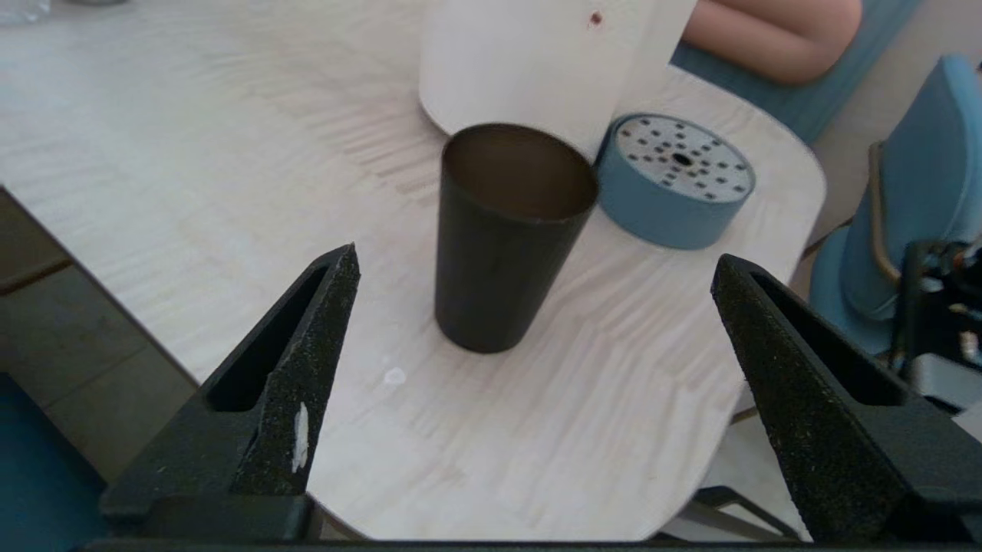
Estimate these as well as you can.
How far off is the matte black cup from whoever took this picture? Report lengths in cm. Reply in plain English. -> The camera is 23.9 centimeters from the matte black cup.
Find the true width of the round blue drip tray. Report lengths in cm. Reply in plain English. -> About 12.1 centimeters across.
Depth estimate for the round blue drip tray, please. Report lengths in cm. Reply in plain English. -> About 39.7 centimeters from the camera.
